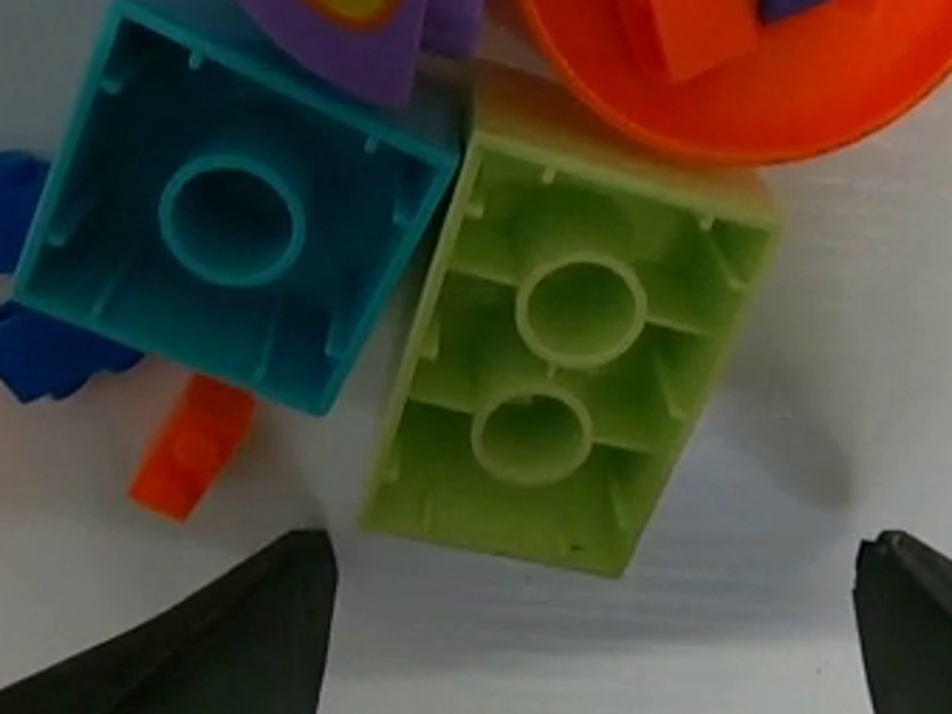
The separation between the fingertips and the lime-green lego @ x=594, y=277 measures 4.6 cm.
